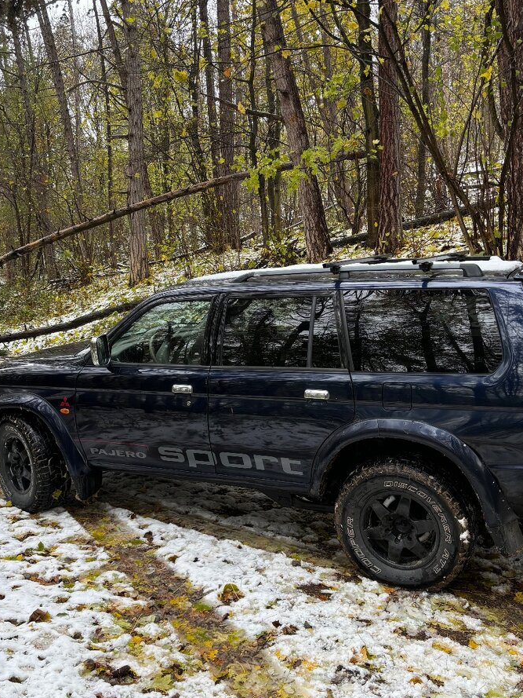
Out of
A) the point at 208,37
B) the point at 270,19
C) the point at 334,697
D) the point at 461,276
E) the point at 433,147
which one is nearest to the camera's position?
the point at 334,697

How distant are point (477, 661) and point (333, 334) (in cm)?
187

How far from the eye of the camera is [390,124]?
9835 millimetres

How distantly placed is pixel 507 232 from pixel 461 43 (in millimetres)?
6494

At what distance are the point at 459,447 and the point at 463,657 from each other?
1.02 m

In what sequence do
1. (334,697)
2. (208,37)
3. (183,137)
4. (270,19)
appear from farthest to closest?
(183,137), (270,19), (208,37), (334,697)

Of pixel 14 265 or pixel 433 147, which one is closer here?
pixel 433 147

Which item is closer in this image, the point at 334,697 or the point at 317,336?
the point at 334,697

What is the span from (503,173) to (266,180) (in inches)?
316

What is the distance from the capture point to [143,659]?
9.70ft

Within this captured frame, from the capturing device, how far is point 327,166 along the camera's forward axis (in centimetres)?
1075

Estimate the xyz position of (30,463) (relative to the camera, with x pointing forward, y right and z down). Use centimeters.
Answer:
(468, -185, 92)

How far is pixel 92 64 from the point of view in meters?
23.5

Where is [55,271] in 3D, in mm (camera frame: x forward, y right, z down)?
(22517, -8021, -3031)

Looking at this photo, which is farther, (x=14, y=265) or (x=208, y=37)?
(x=14, y=265)

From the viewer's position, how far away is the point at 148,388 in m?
4.15

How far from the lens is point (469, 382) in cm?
311

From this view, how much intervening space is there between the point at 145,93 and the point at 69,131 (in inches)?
127

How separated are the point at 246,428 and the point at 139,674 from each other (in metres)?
1.51

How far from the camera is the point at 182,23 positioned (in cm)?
829

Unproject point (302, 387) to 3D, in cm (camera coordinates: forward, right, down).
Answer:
(358, 25, 24)

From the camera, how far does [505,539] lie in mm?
3091

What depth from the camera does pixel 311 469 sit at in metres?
3.60
